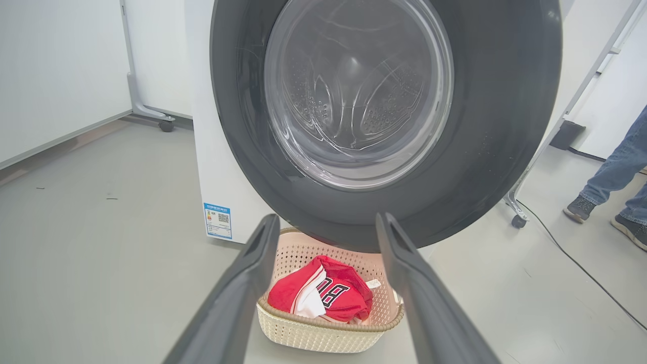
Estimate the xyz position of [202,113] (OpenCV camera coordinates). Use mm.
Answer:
(-223, -146, 443)

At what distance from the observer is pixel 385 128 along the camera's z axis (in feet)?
1.52

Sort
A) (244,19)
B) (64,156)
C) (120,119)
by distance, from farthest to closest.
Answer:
(120,119)
(64,156)
(244,19)

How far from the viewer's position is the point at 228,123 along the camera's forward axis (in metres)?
0.41

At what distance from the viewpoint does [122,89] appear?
0.99 metres

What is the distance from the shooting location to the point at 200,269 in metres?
0.57

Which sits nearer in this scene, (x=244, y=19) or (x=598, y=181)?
(x=244, y=19)

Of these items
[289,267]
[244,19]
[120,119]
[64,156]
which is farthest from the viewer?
[120,119]

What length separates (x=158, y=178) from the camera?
80.3 cm

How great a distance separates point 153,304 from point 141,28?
3.414 ft

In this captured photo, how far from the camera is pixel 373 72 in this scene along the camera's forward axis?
0.42 metres

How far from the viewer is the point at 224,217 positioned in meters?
0.59

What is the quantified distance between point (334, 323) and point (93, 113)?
1141 millimetres

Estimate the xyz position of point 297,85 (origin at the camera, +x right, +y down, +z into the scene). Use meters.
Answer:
(-0.048, -0.191, 0.435)

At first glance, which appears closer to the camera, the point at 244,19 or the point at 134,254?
the point at 244,19

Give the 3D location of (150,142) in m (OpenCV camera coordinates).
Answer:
(-0.692, -0.203, 0.961)

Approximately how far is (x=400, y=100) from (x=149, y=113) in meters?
1.14

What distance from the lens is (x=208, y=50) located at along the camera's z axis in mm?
382

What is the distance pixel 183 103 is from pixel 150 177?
442 millimetres

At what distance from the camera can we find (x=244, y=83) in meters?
0.39

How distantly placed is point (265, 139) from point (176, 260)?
0.38m

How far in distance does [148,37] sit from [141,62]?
0.11 meters
